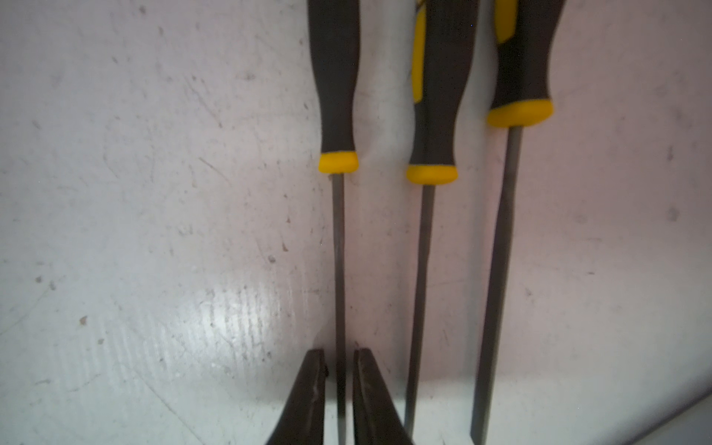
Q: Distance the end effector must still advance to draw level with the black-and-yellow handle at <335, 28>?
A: 18 millimetres.
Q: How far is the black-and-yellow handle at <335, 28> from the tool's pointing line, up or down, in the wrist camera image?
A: 101 millimetres up.
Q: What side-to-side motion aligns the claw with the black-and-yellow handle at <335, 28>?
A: 3 millimetres to the left.
